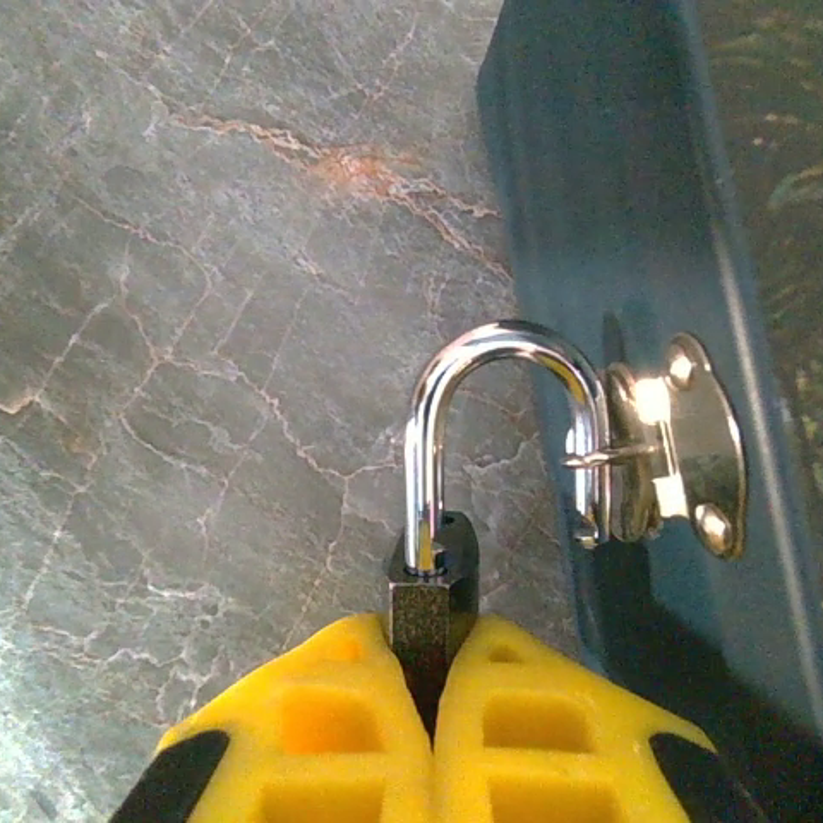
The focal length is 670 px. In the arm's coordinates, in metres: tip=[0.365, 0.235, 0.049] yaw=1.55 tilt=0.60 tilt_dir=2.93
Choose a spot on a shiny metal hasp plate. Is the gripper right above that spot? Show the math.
Shiny metal hasp plate: pixel (678, 444)
Going straight down, the gripper lands at: (418, 617)
Gap right in the picture ≈ 0.021 m
Gap up in the picture ≈ 0.028 m
Picture right, in the arm's axes = (cos(yaw), sin(yaw)) = (cos(1.55), sin(1.55)) = (0.021, 1.000)
Picture up, in the arm's axes = (-sin(yaw), cos(yaw)) = (-1.000, 0.021)
Move = gap right × picture right + gap up × picture up = 0.021 × (0.021, 1.000) + 0.028 × (-1.000, 0.021) = (-0.028, 0.022) m
Target = tip + move = (0.365, 0.235) + (-0.028, 0.022) = (0.337, 0.257) m
Length of the move = √((-0.028)² + 0.022²) = 0.036 m
Lined up (within 0.02 m)? 0.036 ≥ 0.02, so no
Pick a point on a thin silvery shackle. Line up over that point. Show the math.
Thin silvery shackle: pixel (424, 484)
Going straight down, the gripper lands at: (418, 617)
Gap right in the picture ≈ -0.004 m
Gap up in the picture ≈ 0.024 m
Picture right, in the arm's axes = (cos(yaw), sin(yaw)) = (cos(1.55), sin(1.55)) = (0.021, 1.000)
Picture up, in the arm's axes = (-sin(yaw), cos(yaw)) = (-1.000, 0.021)
Move = gap right × picture right + gap up × picture up = -0.004 × (0.021, 1.000) + 0.024 × (-1.000, 0.021) = (-0.024, -0.003) m
Target = tip + move = (0.365, 0.235) + (-0.024, -0.003) = (0.341, 0.232) m
Length of the move = √((-0.024)² + (-0.003)²) = 0.024 m
Already lined up (within 0.02 m)? 0.024 ≥ 0.02, so no
